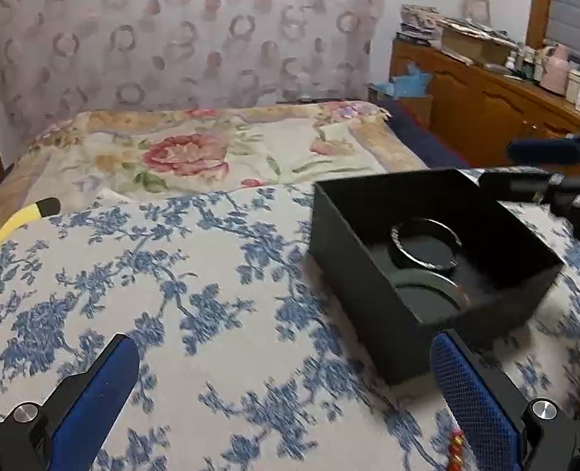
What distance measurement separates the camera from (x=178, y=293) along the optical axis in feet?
0.76

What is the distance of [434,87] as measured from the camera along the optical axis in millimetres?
1770

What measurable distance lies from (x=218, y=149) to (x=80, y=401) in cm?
104.2

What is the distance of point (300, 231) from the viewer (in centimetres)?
29.0

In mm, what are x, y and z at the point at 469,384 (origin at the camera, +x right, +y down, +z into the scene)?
(49, 40, 83)

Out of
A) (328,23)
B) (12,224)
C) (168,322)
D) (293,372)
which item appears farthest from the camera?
(328,23)

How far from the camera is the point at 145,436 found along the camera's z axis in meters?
0.15

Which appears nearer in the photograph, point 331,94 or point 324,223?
point 324,223

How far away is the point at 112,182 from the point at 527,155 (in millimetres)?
912

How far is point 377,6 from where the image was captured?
1.82 meters

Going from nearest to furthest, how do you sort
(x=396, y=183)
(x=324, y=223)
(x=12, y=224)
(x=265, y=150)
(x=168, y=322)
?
(x=168, y=322) < (x=324, y=223) < (x=396, y=183) < (x=12, y=224) < (x=265, y=150)

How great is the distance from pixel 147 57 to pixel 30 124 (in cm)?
80.2

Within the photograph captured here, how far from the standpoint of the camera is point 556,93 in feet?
4.11

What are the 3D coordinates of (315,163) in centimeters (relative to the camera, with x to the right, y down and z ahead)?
(7.2, -20.3, 100.9)

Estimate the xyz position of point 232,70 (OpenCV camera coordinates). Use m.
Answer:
(-0.323, -0.933, 1.874)

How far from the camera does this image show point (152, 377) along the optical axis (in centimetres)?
17.8

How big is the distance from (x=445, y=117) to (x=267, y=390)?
1.92 m

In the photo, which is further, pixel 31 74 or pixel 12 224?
pixel 31 74

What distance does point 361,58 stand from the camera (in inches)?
78.86

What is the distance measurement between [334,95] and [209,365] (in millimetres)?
2171

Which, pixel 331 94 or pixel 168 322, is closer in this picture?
pixel 168 322

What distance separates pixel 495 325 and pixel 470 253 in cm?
9.3

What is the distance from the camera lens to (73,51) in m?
1.50
